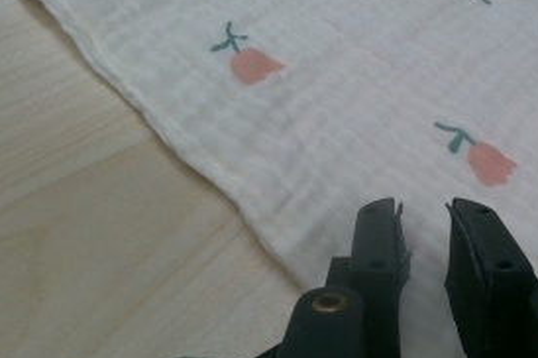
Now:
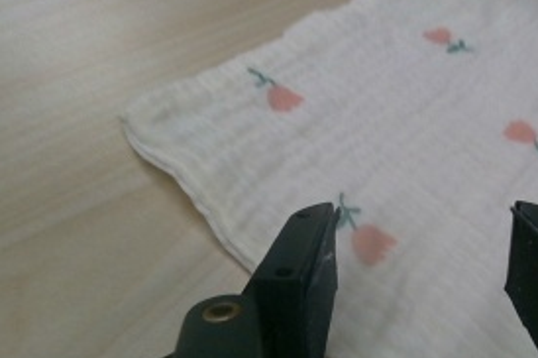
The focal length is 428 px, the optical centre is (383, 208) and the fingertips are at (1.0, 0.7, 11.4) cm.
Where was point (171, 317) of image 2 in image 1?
[206, 277]
